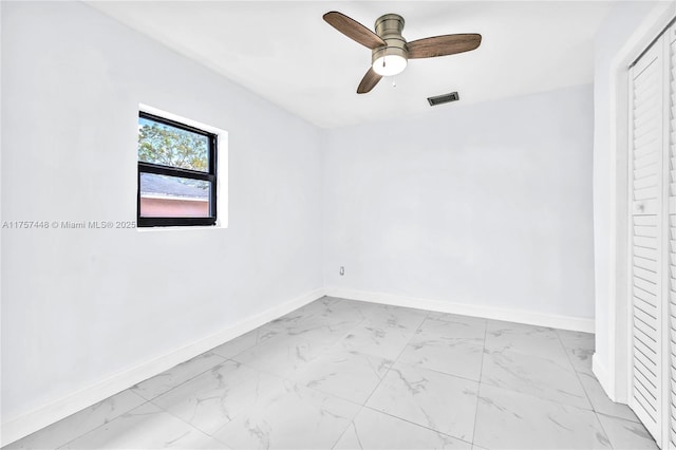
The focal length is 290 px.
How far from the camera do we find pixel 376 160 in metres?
3.89

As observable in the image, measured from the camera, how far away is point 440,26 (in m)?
1.98

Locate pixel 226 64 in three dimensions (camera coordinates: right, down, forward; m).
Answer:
(-0.95, -1.36, 2.45)

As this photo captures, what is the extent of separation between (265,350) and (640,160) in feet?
9.36

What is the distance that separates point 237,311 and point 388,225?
6.89ft

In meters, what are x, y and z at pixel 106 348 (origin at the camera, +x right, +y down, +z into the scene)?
(-1.49, 0.79, 1.85)

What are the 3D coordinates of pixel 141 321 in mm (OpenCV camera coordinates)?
(-1392, 683, 2039)

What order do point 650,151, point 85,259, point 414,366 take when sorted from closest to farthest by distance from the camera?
point 650,151
point 85,259
point 414,366

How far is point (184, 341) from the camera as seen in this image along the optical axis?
7.66 feet

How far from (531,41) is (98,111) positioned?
3.04 meters

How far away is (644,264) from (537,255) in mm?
1577

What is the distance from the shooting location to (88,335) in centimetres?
177

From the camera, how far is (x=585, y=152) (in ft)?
9.30

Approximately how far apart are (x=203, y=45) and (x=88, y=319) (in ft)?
6.71

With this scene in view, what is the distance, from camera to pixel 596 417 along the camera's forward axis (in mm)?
1632

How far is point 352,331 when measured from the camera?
2928mm

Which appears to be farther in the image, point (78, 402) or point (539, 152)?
point (539, 152)

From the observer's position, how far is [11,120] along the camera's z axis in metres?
1.49

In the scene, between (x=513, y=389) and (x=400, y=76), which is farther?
(x=400, y=76)

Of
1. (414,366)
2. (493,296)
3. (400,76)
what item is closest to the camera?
(414,366)

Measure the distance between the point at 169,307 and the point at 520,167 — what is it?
11.8ft

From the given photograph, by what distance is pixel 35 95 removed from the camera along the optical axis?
5.16ft

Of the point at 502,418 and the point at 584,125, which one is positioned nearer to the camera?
the point at 502,418
